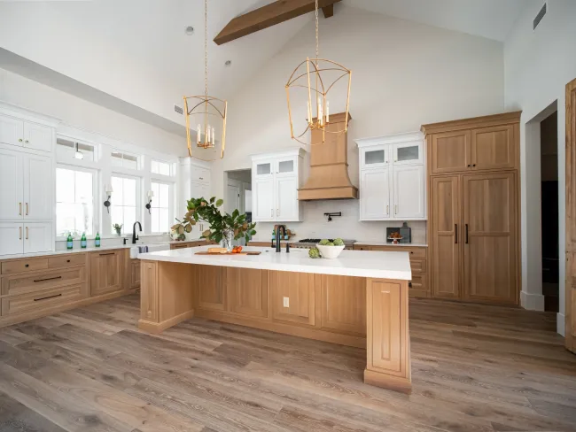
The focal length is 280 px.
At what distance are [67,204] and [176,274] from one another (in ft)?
8.56

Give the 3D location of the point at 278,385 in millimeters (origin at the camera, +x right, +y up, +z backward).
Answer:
(-67, -1214, -1970)

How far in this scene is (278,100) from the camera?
621cm

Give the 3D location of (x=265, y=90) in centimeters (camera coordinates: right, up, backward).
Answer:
(-52, 289, -635)

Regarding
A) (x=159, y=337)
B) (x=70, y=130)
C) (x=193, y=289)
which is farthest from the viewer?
(x=70, y=130)

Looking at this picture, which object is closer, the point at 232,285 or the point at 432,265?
the point at 232,285

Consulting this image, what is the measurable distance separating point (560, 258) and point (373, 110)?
3618 mm

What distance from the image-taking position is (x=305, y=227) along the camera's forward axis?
18.9ft

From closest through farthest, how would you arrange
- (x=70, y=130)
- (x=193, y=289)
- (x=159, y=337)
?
1. (x=159, y=337)
2. (x=193, y=289)
3. (x=70, y=130)

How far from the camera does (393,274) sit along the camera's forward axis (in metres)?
1.84

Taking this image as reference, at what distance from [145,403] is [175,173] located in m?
5.16

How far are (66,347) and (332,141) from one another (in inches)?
182

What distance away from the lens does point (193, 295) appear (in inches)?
133

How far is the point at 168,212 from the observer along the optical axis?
241 inches

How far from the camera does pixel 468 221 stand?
4.07 meters

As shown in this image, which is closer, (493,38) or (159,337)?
(159,337)

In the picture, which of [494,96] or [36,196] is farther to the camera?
[494,96]

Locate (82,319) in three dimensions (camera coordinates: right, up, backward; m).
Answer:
(-2.53, -1.28, -3.40)

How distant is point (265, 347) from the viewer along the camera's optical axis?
2.56 metres

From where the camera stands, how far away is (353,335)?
258 cm

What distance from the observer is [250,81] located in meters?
6.53

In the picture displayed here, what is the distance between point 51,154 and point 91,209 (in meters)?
1.13

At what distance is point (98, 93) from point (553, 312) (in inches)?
276
